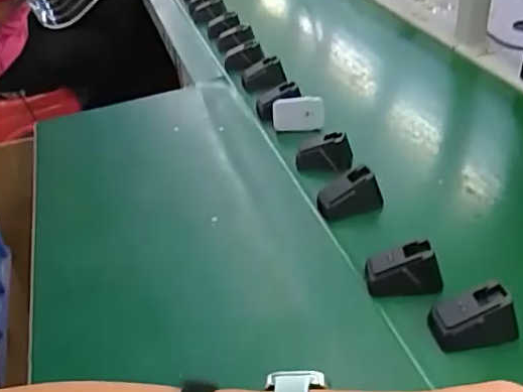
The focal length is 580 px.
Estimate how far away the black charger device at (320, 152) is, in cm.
70.0
